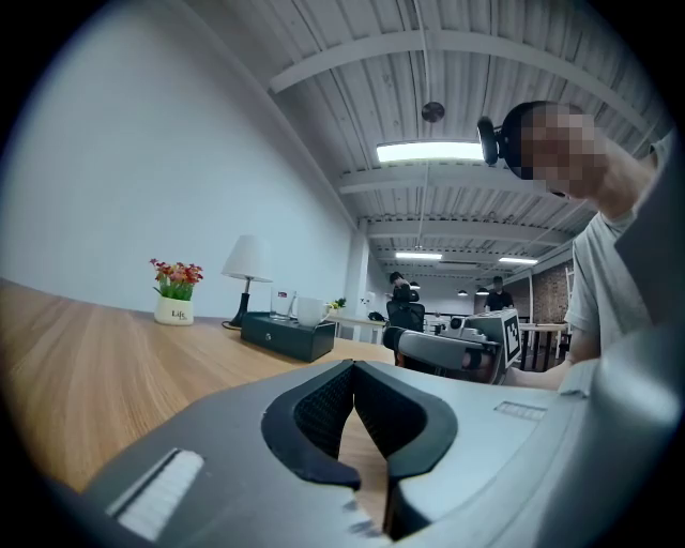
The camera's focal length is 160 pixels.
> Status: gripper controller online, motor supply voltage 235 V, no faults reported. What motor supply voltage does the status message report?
235 V
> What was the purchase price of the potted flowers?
The purchase price of the potted flowers cannot be determined from the photo.
> Q: distance between the spot at pixel (257, 345) and the mug @ (310, 310)? (Unit: m) Answer in JSON.
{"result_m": 0.177}
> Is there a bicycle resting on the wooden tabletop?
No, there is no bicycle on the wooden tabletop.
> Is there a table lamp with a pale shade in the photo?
Yes, a table lamp with a pale shade is visible.
